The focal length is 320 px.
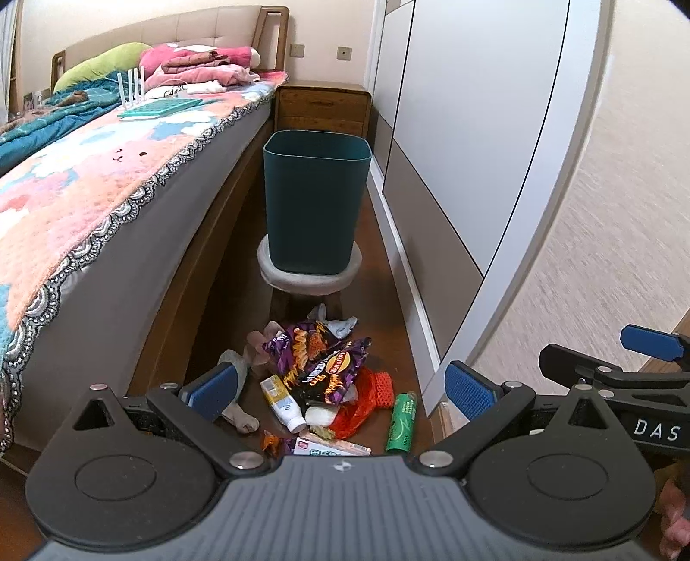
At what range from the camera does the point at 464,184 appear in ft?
1.826

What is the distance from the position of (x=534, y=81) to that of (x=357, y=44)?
156.0 centimetres

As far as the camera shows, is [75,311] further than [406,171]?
No

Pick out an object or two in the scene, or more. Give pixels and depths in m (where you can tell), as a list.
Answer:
- white-and-grey wardrobe doors (453, 129): 0.601 m
- green roll (401, 423): 0.593 m
- bed (108, 181): 0.371 m
- floor (374, 347)
- white-and-yellow tube (282, 404): 0.602 m
- small round padded stool (308, 276): 0.714 m

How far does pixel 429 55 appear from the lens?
2.277ft

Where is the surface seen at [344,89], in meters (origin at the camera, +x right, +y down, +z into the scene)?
(0.004, -0.940, 1.335)

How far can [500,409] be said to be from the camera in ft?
0.250

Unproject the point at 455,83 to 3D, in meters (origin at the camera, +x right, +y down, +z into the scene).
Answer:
(0.240, -0.439, 0.567)

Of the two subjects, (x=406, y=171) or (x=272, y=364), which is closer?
(x=272, y=364)

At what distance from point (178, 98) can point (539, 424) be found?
113.0cm

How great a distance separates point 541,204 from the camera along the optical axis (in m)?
0.328

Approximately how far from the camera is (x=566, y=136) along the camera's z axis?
26.6 cm

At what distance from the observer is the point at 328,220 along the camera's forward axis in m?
0.629

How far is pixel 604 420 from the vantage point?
0.202ft

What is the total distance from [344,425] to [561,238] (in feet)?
1.618

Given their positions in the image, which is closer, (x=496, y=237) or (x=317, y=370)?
(x=496, y=237)

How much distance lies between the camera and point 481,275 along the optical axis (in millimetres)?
491

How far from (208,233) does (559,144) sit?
63.4 cm
